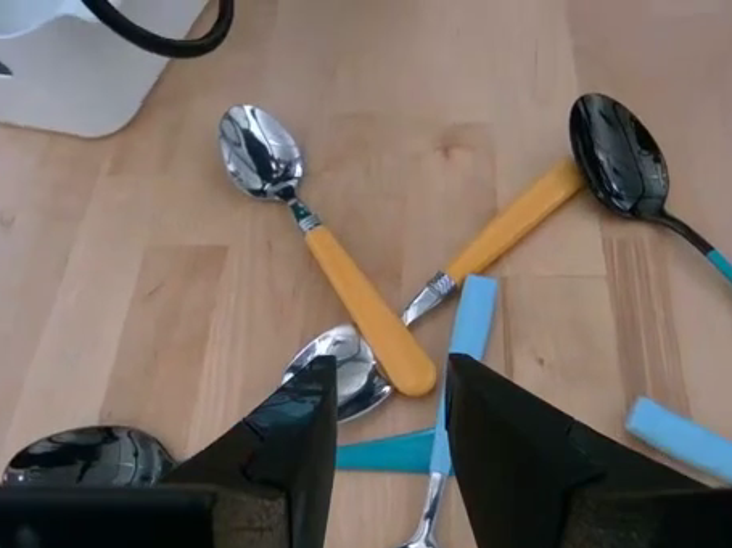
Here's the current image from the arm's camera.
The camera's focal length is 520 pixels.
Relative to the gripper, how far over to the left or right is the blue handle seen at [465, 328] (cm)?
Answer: right by 4cm
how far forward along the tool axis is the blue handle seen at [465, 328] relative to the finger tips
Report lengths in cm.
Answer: 11cm
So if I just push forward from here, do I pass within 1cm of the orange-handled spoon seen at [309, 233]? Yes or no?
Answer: no
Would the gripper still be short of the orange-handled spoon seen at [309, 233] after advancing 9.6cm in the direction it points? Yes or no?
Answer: yes
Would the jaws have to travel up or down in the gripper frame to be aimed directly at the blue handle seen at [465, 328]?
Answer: down
